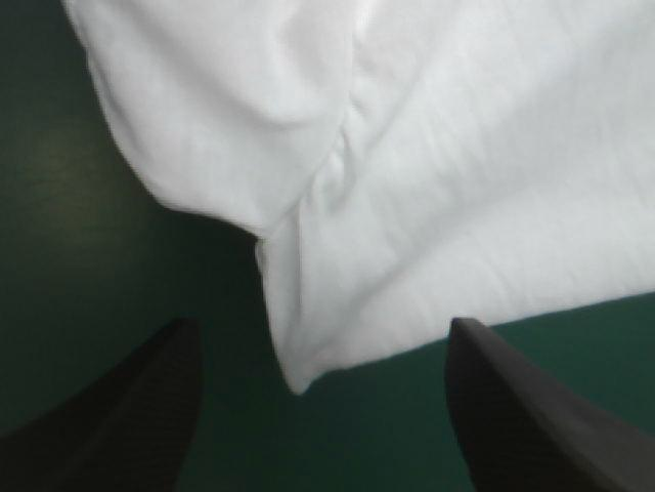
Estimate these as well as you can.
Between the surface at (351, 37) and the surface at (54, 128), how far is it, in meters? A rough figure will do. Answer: 0.09 m
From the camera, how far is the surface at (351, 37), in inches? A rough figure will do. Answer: 5 in
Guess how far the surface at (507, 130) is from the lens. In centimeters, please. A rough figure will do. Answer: 15 cm
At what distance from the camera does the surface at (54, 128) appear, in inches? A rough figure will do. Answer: 6 in
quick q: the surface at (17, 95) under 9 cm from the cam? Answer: No
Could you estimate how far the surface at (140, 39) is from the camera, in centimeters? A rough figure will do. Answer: 12 cm
